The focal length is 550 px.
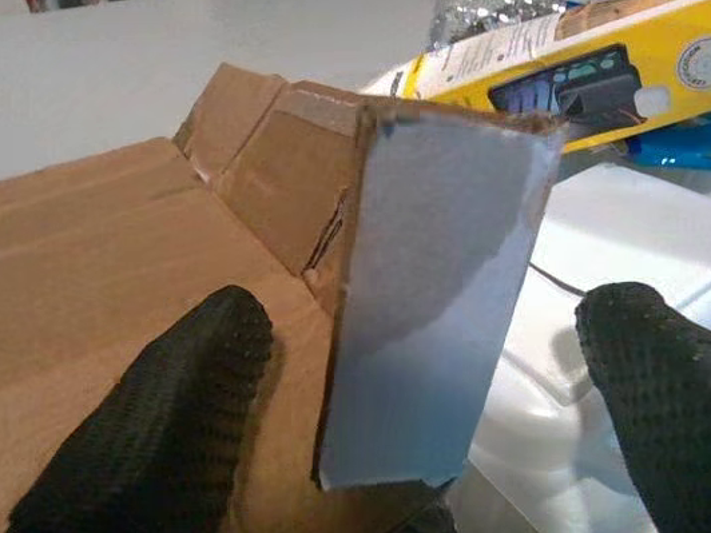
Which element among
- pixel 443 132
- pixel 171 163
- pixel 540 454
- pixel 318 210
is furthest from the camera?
pixel 171 163

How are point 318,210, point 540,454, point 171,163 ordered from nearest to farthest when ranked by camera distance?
1. point 540,454
2. point 318,210
3. point 171,163

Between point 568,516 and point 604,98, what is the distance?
0.116 meters

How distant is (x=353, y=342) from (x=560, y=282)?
81mm

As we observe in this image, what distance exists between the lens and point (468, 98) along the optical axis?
0.170 meters

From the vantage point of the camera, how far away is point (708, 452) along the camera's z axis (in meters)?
0.062

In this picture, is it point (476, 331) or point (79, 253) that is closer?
point (476, 331)

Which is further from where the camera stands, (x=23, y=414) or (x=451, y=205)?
(x=23, y=414)

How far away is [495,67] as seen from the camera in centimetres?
16.3

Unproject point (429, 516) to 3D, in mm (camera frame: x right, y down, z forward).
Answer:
(11, 38, 82)

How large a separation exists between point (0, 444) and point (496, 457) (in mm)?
89

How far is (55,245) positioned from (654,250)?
17.6 centimetres

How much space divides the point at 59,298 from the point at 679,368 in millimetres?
140

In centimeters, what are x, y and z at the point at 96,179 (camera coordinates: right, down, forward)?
(-10.4, -3.5, 22.4)

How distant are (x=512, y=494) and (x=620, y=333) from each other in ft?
0.113

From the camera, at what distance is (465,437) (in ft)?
0.234

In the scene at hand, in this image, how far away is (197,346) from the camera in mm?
80

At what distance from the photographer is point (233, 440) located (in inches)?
3.30

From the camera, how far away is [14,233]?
19.4 cm

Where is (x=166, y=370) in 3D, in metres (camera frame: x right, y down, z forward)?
(-0.025, 0.014, 0.074)

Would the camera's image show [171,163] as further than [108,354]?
Yes

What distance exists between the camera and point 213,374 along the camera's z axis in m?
0.080

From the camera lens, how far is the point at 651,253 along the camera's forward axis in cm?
13.0
